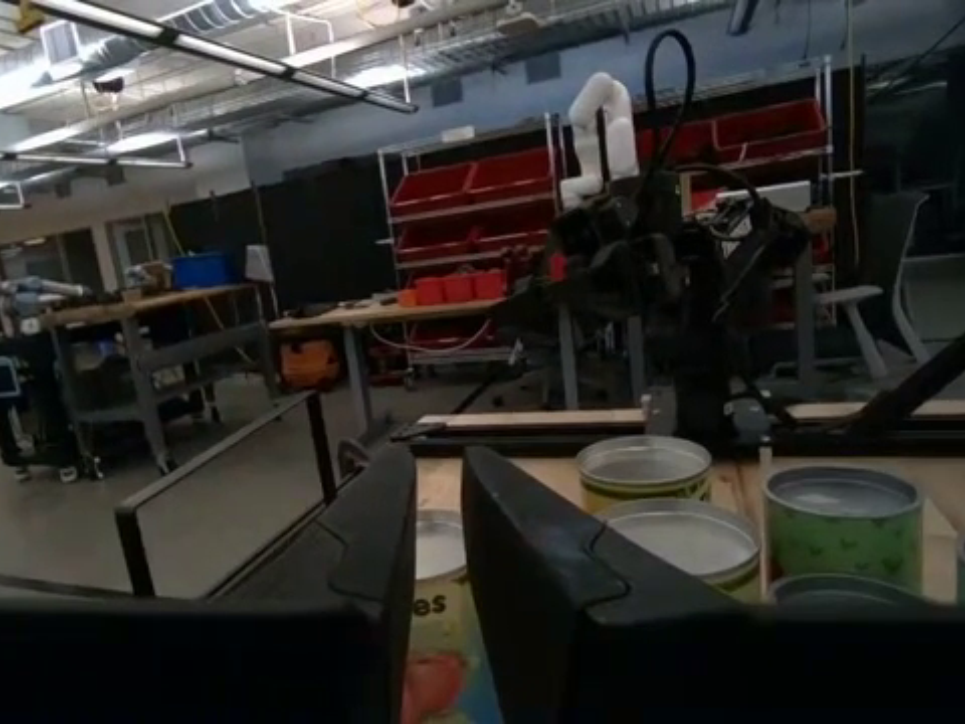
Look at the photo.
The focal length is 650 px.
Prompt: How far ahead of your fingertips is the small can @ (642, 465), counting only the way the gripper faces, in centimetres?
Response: 20.9 centimetres

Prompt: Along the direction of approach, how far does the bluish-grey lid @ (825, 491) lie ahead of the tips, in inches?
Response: 7.2 inches

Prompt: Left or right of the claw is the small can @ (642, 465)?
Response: right

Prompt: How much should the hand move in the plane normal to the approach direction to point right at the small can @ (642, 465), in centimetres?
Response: 12.2 centimetres right / 11.0 centimetres down

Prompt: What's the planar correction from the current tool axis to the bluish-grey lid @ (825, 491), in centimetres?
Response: 20.4 centimetres right / 11.0 centimetres down

